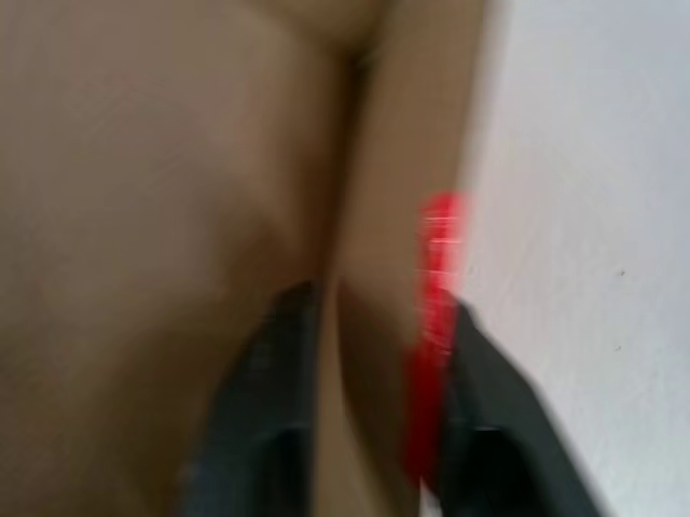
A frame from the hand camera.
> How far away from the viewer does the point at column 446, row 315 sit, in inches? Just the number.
2.6
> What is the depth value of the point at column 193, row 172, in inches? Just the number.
4.2
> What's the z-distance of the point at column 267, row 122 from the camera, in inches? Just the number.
4.5
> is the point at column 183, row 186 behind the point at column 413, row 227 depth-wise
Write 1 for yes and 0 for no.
1
